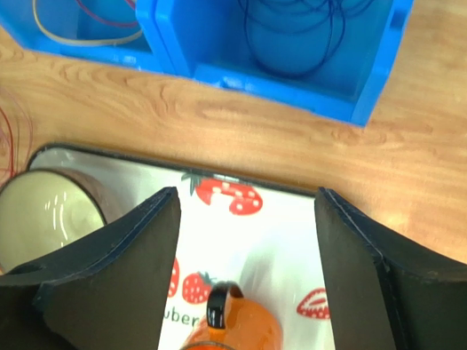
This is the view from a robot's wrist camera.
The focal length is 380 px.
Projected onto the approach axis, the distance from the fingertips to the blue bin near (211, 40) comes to 19 cm.
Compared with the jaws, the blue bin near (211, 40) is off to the left.
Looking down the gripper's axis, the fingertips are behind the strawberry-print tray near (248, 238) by 9 cm.
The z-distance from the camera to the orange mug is 30 cm.
